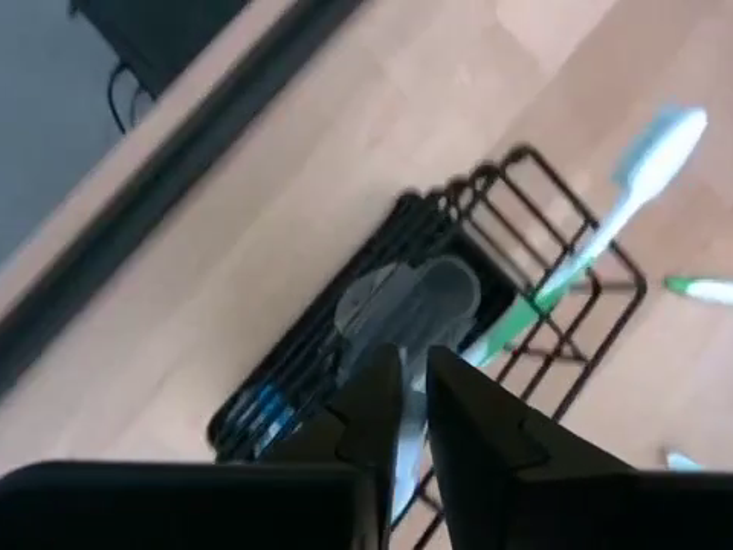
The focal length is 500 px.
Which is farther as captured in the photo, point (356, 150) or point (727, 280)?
point (727, 280)

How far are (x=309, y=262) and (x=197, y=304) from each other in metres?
0.059

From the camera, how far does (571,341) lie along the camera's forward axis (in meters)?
0.281

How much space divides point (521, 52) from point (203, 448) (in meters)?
0.269

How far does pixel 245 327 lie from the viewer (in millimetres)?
250

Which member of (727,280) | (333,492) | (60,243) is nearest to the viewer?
(333,492)

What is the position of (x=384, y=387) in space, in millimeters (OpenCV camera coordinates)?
(3, 19, 81)

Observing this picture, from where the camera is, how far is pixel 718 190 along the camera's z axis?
0.302 metres

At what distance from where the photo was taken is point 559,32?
27.3cm

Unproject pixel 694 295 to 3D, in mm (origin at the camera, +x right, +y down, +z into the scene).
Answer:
(200, 13, 301)

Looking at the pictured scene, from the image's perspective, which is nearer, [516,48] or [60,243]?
[60,243]

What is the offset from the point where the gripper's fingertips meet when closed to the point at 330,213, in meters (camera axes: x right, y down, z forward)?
(-0.028, -0.052, 0.145)

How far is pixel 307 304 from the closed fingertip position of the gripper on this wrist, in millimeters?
152

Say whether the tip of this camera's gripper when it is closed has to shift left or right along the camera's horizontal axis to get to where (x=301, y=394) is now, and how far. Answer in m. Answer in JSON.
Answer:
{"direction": "left", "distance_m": 0.043}

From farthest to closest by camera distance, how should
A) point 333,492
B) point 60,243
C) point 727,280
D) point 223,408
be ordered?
point 727,280 → point 223,408 → point 60,243 → point 333,492

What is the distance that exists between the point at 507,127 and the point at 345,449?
0.246 meters

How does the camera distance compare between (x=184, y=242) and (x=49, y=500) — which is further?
(x=184, y=242)

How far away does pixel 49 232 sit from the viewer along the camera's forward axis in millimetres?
226

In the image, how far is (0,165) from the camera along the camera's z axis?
967mm

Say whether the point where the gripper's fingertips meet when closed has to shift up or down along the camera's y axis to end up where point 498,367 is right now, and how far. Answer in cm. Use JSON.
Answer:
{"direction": "down", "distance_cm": 3.2}

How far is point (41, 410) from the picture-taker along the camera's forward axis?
0.765ft

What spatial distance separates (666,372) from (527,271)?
116mm

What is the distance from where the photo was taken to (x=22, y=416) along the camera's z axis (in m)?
0.232

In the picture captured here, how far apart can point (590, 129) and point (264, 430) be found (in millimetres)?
243

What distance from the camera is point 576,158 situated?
28.0 centimetres

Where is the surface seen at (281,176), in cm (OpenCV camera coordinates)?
(-4.3, -4.9, 24.8)

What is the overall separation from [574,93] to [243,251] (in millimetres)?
202
